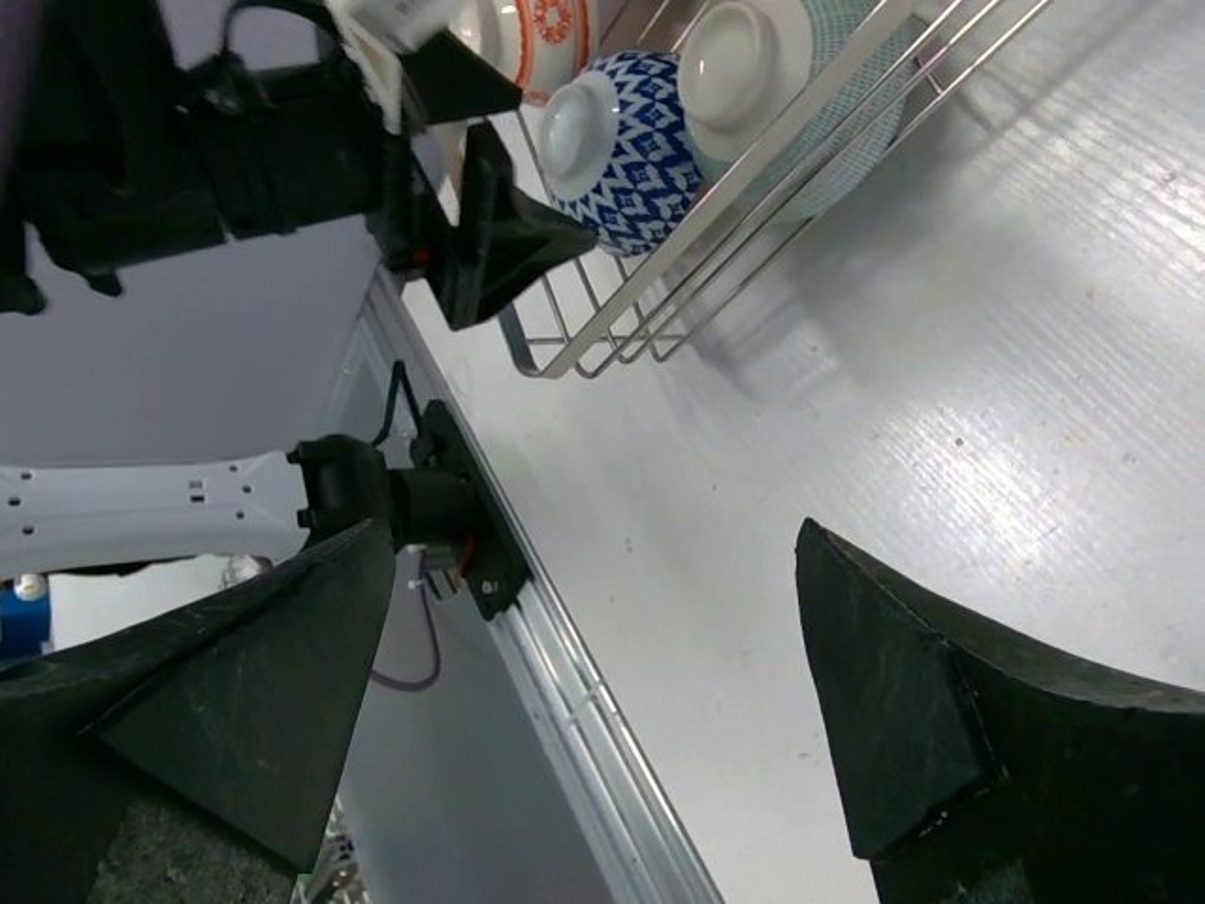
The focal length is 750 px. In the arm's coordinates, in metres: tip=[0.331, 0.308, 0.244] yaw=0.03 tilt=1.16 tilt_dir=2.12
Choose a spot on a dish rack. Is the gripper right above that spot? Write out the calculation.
Dish rack: pixel (599, 311)
Where the gripper would land: (1037, 510)
Gap right in the picture: about -0.137 m
Gap up in the picture: about 0.087 m
Picture right, in the arm's axes = (cos(yaw), sin(yaw)) = (cos(0.03), sin(0.03)) = (1.000, 0.030)
Picture up, in the arm's axes = (-sin(yaw), cos(yaw)) = (-0.030, 1.000)
Move = gap right * picture right + gap up * picture up = -0.137 * (1.000, 0.030) + 0.087 * (-0.030, 1.000) = (-0.140, 0.083) m
Target = tip + move = (0.331, 0.308) + (-0.140, 0.083) = (0.191, 0.391) m
Length of the move = sqrt((-0.140)^2 + 0.083^2) = 0.163 m
Lined up (within 0.02 m)? 0.163 >= 0.02, so no
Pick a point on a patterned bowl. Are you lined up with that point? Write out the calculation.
Patterned bowl: pixel (616, 161)
Where the gripper would land: (1037, 510)
Gap right in the picture: about -0.173 m
Gap up in the picture: about 0.178 m
Picture right, in the arm's axes = (cos(yaw), sin(yaw)) = (cos(0.03), sin(0.03)) = (1.000, 0.030)
Picture up, in the arm's axes = (-sin(yaw), cos(yaw)) = (-0.030, 1.000)
Move = gap right * picture right + gap up * picture up = -0.173 * (1.000, 0.030) + 0.178 * (-0.030, 1.000) = (-0.178, 0.173) m
Target = tip + move = (0.331, 0.308) + (-0.178, 0.173) = (0.153, 0.481) m
Length of the move = sqrt((-0.178)^2 + 0.173^2) = 0.248 m
Lined up (within 0.02 m)? 0.248 >= 0.02, so no
